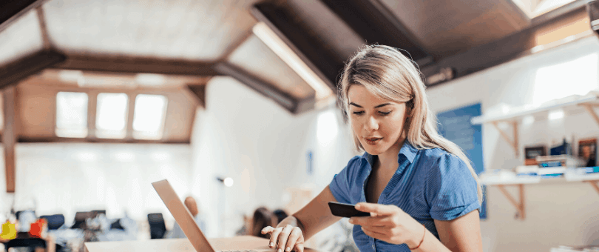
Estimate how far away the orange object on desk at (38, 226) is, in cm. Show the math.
Edges: (41, 218), (33, 237)
True size: about 29.4 cm
Size in the image = sqrt((41 - 33)^2 + (237 - 218)^2) = 21 px
Focal length: about 460 px
Depth = focal length * true size / size in the image = 460 * 29.4 / 21 = 644.0 cm
